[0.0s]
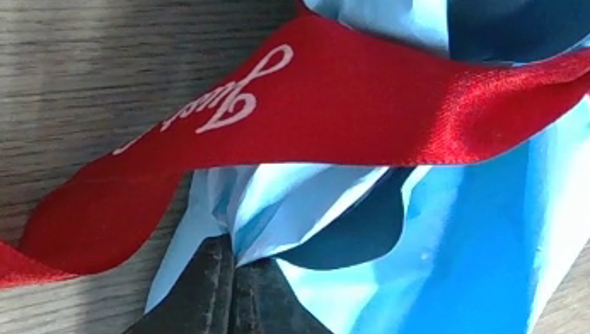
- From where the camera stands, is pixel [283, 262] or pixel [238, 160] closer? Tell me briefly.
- It's pixel [238, 160].
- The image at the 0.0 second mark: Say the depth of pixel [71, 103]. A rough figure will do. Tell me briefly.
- That's 144 mm.
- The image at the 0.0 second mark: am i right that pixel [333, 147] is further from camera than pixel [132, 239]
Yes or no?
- no
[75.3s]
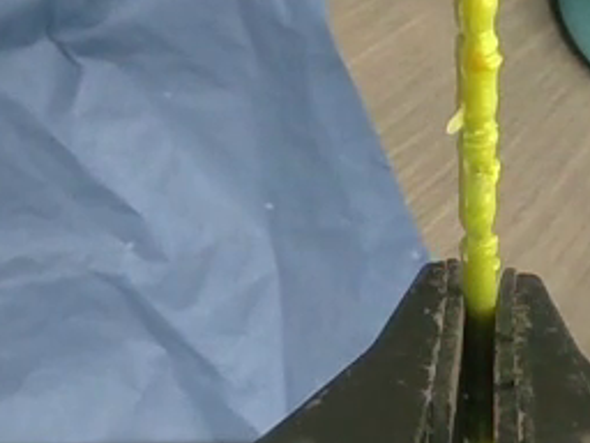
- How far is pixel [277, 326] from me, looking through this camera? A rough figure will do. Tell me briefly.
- 400 mm, roughly.
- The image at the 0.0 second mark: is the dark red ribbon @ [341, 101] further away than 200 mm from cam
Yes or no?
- no
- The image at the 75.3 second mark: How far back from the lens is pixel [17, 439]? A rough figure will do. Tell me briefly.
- Its depth is about 332 mm.
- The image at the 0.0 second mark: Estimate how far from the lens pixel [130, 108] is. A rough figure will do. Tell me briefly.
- Approximately 153 mm.
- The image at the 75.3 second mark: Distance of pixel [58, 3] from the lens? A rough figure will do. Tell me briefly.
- Maybe 374 mm.
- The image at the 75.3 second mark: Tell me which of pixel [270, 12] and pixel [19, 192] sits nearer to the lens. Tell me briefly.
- Pixel [19, 192].
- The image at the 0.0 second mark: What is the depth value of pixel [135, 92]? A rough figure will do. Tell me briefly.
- The depth is 152 mm.
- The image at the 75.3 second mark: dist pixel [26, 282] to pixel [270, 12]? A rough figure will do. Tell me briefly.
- Best guess: 174 mm.
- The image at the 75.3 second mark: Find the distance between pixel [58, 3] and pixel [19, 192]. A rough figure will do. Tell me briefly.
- Estimated: 70 mm.
